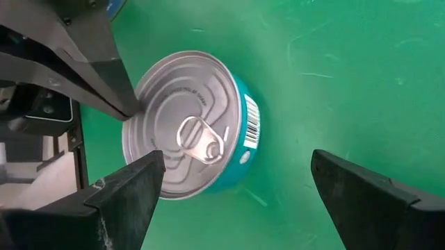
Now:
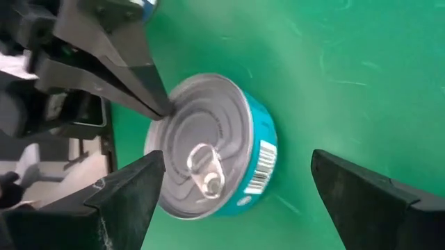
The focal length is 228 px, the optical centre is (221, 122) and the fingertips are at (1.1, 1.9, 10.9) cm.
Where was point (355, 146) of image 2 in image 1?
[322, 137]
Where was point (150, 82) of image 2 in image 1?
[115, 80]
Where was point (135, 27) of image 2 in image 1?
[99, 16]
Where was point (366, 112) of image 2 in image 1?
[331, 104]
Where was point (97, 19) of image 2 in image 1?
[52, 5]
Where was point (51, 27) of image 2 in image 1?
out of view
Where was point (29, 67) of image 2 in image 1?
out of view
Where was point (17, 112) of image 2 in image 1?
out of view
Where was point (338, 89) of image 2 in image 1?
[306, 81]
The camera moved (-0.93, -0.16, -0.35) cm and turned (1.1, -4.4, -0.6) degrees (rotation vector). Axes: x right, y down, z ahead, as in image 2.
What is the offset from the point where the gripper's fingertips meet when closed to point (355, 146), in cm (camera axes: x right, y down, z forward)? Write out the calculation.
In image 1: (322, 137)
Lens distortion: small, but there's too little parallax to triangulate reliably
Estimated depth ≈ 12.1 cm
Right of the camera = (x - centre x) × depth / focal length = (355 - 221) × 12.1 / 228 = 7.1 cm
Down from the camera = (y - centre y) × depth / focal length = (146 - 122) × 12.1 / 228 = 1.3 cm
From the fingertips = (right, down, depth) - fingertips = (7.1, 1.3, 12.1) - (1.1, 1.9, 10.9) = (6.0, -0.6, 1.2) cm
If I closed now, would that point be between the fingertips? no
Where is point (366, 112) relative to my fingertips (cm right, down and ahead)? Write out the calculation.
In image 1: (331, 104)
Lens distortion: small
Corrected for the turn = (331, 104) rotated by (-1.1, 4.4, 0.6) degrees = (353, 109)
Shift in x = 353 - 366 = -13 px
Pixels from centre = 353 - 221 = 132 px
Depth = (focal length × move right - pixels from centre × move ahead) / shift = (228 × (-0.93) - 132 × (-0.35)) / (-13) = (-212.04 - (-46.2)) / (-13) = -165.84 / (-13) = 12.8 cm
Right of the camera = (x - centre x) × depth / focal length = (366 - 221) × 12.8 / 228 = 8.1 cm
Down from the camera = (y - centre y) × depth / focal length = (112 - 122) × 12.8 / 228 = -0.6 cm
From the fingertips = (right, down, depth) - fingertips = (8.1, -0.6, 12.8) - (1.1, 1.9, 10.9) = (7.0, -2.5, 1.9) cm
If I closed now, would that point be between the fingertips? no
